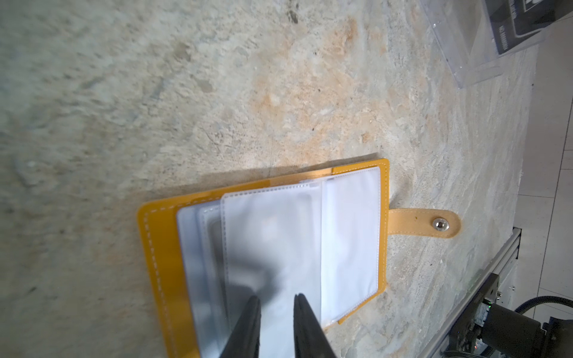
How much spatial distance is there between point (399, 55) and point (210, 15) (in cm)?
14.0

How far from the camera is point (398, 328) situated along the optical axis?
0.205m

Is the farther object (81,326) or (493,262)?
(493,262)

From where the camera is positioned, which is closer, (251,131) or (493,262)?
(251,131)

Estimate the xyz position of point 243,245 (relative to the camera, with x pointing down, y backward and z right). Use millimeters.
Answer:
(25, -95, -16)

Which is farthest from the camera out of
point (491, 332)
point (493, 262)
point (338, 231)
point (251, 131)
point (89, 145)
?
point (493, 262)

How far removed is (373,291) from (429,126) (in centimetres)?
15.2

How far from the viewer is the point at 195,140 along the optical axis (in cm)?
8.1

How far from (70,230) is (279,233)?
0.259ft

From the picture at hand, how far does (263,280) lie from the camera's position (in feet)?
0.340

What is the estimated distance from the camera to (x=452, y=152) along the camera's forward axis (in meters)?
0.226

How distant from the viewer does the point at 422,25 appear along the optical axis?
16.1cm

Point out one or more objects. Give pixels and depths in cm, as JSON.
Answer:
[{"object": "open yellow card holder", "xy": [155, 247], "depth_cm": 7.6}]

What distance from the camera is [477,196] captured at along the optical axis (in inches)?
11.52

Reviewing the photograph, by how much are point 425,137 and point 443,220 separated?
8.3 cm

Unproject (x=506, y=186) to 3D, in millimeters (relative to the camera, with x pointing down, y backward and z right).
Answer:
(-3, -379, 433)

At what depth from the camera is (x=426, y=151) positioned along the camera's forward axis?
19.2 centimetres

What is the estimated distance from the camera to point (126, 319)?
0.076 metres
